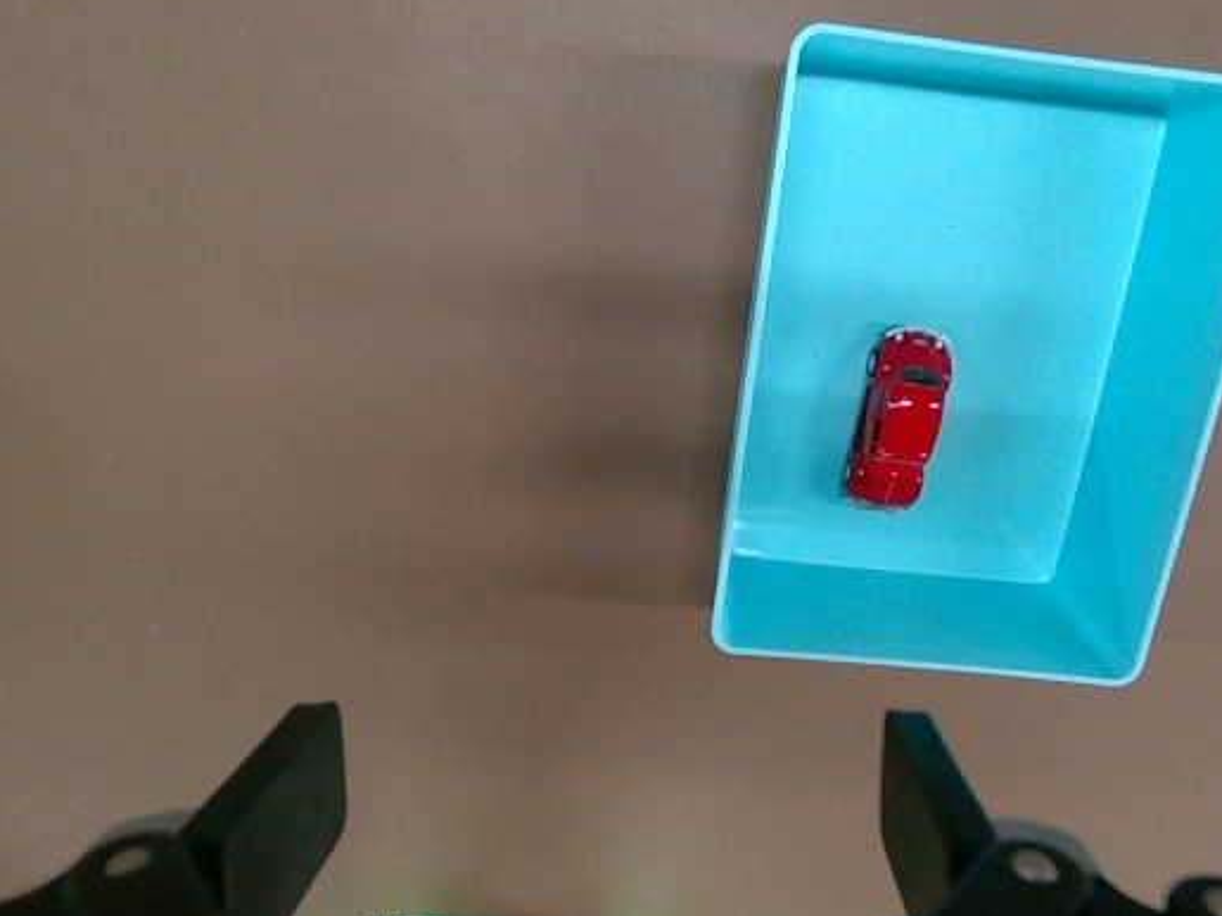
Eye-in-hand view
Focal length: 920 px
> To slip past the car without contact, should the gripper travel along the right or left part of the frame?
left
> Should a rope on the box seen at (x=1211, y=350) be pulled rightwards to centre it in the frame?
no
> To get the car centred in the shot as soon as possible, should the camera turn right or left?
right
